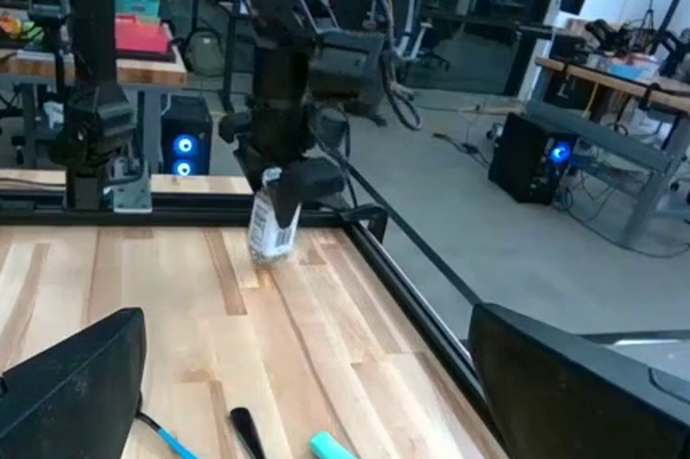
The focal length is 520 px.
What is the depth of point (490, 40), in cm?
517.1
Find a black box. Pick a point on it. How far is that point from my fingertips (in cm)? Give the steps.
Where the fingertips would meet: at (322, 335), depth: about 10.9 cm
Black box: at (535, 146), depth: about 332.6 cm
Ahead = object depth - fingertip depth = 332.6 - 10.9 = 321.7 cm
Right of the fingertips: about 168.1 cm
Down from the fingertips: about -66.2 cm
Straight-line distance = sqrt(ahead^2 + right^2 + down^2) = sqrt(321.7^2 + 168.1^2 + (-66.2)^2) = 369.0 cm
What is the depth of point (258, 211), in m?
0.630
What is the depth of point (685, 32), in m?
3.558
